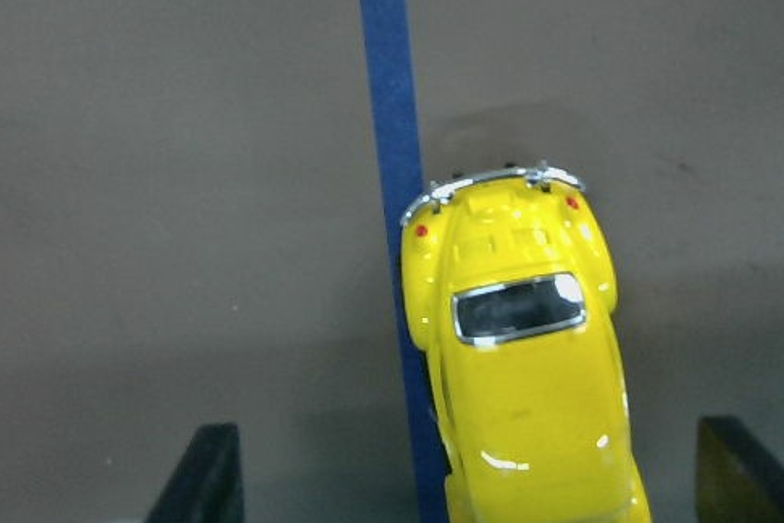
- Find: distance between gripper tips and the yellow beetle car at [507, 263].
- The distance from the fingertips to the yellow beetle car at [507, 263] is 4.1cm.
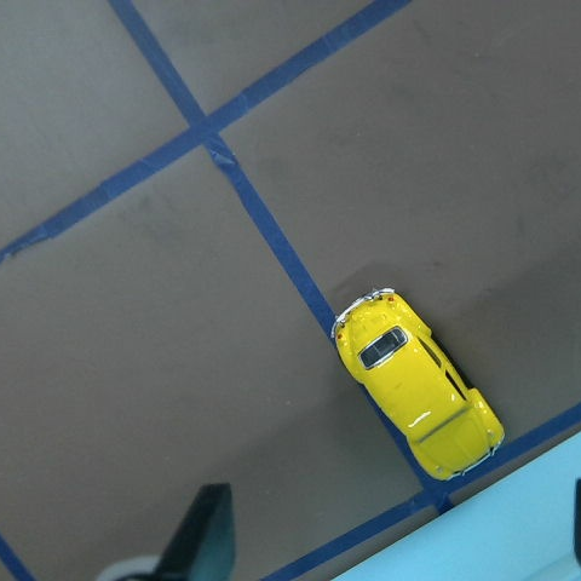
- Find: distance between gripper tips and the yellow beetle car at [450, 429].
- The distance from the fingertips to the yellow beetle car at [450, 429] is 12.9cm.
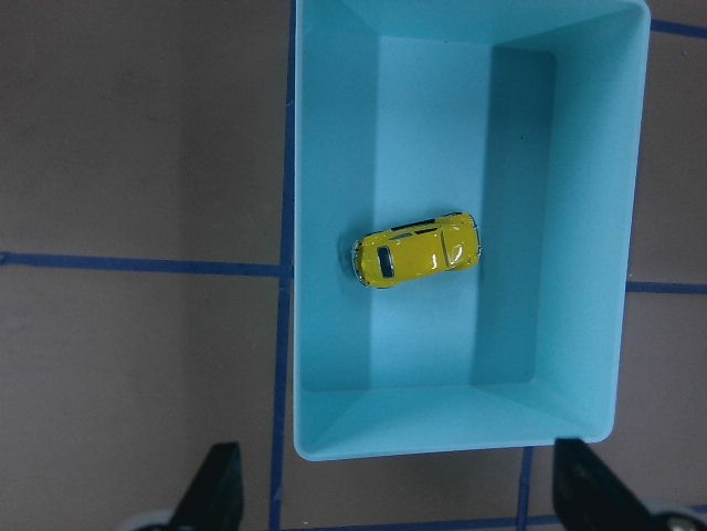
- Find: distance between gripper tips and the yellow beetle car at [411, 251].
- The distance from the fingertips to the yellow beetle car at [411, 251] is 25.7cm.
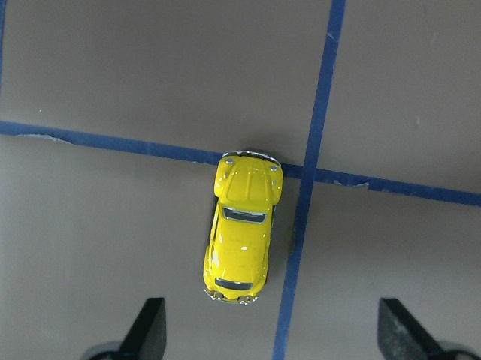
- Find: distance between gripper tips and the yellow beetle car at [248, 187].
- The distance from the fingertips to the yellow beetle car at [248, 187] is 8.9cm.
